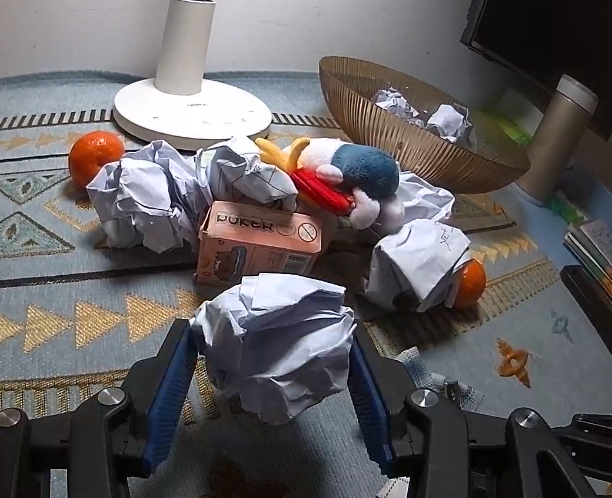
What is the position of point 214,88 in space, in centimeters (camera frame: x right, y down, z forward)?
(-9.9, -17.8, 36.3)

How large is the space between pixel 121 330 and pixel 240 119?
0.757 ft

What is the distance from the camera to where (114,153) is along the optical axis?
200 mm

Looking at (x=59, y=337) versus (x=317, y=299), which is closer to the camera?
(x=317, y=299)

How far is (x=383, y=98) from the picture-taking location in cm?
42.4

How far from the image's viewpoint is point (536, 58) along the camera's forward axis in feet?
1.49

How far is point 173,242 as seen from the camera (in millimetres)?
178

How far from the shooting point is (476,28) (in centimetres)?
38.7

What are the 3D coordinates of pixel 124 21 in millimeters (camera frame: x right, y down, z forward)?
(-196, -254, 306)

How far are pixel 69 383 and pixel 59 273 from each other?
6.5 cm

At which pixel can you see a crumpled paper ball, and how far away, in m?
[278,348], 0.101 m

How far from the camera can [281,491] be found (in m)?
0.12

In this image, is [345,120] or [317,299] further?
[345,120]

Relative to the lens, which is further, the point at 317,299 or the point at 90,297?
the point at 90,297

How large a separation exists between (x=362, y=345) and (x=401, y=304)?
0.11 metres

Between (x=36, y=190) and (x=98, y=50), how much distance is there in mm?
227

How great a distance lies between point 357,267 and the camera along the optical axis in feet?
0.78

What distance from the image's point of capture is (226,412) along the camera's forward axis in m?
0.14
